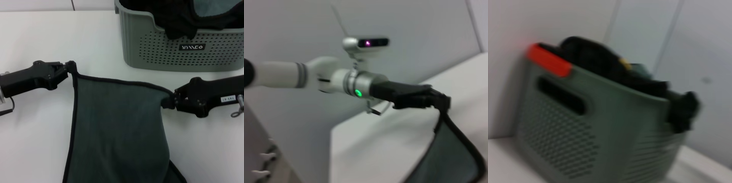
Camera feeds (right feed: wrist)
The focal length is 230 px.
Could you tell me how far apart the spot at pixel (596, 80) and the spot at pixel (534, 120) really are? 15.1 centimeters
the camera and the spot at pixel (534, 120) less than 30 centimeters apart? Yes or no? no
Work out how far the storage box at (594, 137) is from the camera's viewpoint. 32.1 centimeters
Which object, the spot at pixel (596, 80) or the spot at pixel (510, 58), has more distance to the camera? the spot at pixel (510, 58)
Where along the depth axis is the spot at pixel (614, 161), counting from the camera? 32.1 centimeters
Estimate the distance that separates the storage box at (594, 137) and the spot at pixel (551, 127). 8.4 centimeters
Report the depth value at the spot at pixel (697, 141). 87.9 centimeters
